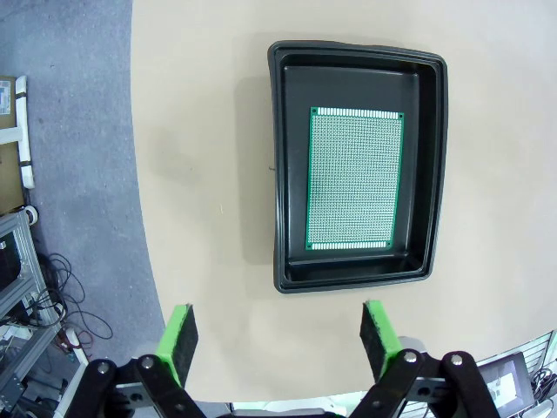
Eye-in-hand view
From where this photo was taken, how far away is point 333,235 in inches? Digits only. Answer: 11
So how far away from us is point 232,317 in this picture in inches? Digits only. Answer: 11
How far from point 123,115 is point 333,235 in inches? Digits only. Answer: 41
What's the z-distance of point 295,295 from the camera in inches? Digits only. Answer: 11
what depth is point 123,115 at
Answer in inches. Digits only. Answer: 40
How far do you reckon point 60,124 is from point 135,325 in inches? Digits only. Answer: 37
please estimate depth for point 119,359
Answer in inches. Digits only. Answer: 53
